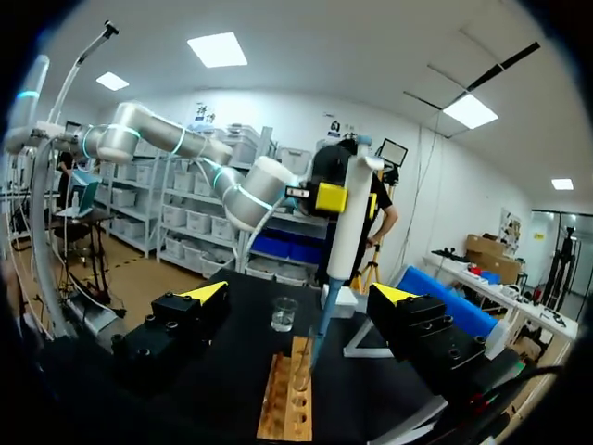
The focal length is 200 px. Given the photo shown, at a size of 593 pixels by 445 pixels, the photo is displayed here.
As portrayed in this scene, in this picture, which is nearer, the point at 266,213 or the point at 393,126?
the point at 266,213

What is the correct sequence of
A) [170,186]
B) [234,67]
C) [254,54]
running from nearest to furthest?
1. [254,54]
2. [234,67]
3. [170,186]

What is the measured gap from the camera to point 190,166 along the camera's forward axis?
234.5 cm

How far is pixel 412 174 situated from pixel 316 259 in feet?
5.894

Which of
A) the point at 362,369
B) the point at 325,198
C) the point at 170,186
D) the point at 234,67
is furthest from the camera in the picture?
the point at 170,186

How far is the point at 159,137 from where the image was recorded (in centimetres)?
46.1

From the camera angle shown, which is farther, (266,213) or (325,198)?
(266,213)

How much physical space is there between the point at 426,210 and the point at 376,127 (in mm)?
1374

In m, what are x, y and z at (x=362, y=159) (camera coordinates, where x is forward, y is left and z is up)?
(0.165, -0.056, 0.051)

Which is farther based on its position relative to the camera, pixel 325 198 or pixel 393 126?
pixel 393 126

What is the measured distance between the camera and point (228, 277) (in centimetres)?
71.8

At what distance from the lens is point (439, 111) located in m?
1.784

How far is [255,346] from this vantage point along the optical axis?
383mm

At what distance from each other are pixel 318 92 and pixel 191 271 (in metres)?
2.876

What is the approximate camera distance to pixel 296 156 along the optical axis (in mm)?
1839

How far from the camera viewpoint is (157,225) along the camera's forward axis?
77.61 inches

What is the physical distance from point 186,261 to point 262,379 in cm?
214.4

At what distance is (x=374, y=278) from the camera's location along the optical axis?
2.386 metres

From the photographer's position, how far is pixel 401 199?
2380 millimetres

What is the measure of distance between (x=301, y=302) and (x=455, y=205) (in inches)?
118.91

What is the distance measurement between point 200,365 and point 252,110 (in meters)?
2.791

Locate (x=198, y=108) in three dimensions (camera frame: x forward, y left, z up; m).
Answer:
(2.381, 1.569, 1.662)

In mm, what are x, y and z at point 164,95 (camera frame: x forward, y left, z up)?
(2376, 2461, 2185)
